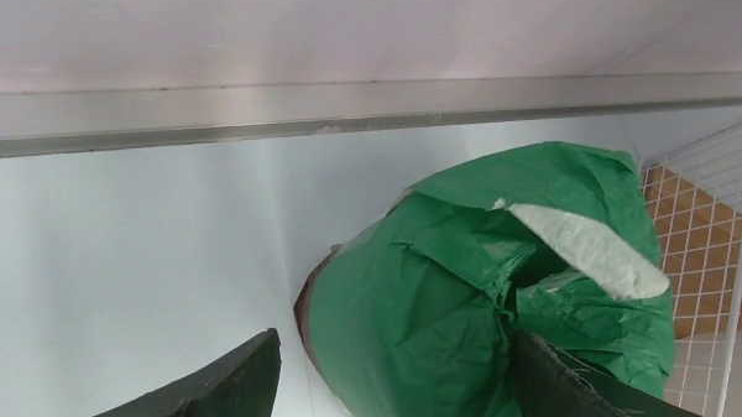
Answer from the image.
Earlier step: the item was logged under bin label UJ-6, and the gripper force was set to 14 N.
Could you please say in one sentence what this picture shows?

A crinkled green roll-shaped item with a pale strip on it sits on a white surface, with dark gripper fingers at the bottom of the view.

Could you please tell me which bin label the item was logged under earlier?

Bin label UJ-6

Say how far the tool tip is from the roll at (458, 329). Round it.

3 cm

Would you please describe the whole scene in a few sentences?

A crumpled green bundle, shaped like a roll and with a whitish strip across one part, rests on a pale, smooth surface. A light-coloured ledge or edge runs across the upper part of the view, and white wire mesh with something brown behind it is on the right. Two dark gripper fingers reach in from the bottom.

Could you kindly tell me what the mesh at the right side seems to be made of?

It seems to be made of white-coated wire.

